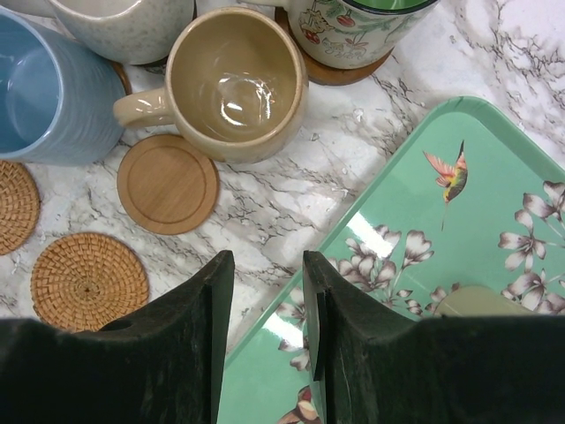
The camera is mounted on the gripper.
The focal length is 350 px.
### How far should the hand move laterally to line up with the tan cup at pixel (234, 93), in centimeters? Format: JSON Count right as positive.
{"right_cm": -3}

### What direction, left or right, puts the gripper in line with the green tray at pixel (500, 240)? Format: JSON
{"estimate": "right"}

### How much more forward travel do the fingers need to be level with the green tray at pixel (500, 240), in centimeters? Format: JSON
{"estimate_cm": 11}

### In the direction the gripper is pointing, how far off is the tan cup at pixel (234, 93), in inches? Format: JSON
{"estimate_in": 8}

